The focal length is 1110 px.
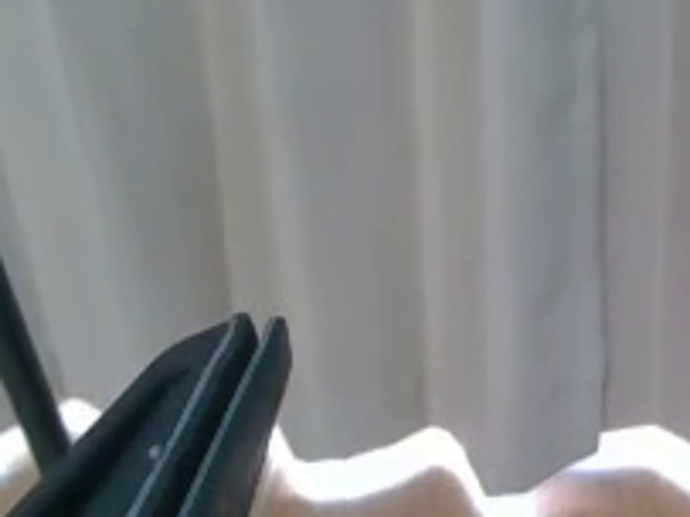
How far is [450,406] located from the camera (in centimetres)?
115.2

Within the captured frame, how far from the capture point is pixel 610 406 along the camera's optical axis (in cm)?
113.1

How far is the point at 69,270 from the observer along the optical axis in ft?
3.797

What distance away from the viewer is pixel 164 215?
3.635ft

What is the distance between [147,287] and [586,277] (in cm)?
42.1

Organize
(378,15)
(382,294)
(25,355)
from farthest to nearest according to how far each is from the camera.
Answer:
(382,294)
(378,15)
(25,355)

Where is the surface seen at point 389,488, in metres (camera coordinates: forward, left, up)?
(1.184, -0.044, -0.240)

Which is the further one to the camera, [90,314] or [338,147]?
[90,314]

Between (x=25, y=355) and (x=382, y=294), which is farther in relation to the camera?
(x=382, y=294)

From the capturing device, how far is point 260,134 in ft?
3.369

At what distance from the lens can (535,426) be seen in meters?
1.089

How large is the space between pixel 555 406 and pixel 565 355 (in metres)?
0.059

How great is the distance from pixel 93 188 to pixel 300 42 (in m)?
0.247

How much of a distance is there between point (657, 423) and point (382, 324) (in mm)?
308

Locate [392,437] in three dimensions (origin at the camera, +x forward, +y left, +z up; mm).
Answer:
(1196, -48, -188)

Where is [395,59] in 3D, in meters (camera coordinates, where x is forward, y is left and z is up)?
(0.982, -0.045, 0.166)

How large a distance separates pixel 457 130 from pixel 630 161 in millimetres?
157

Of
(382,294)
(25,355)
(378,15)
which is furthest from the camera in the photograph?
(382,294)

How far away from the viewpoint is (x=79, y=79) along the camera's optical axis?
103.2 cm

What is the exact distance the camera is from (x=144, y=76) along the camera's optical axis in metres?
1.034

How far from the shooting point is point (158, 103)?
1049mm

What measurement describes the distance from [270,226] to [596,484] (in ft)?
1.383
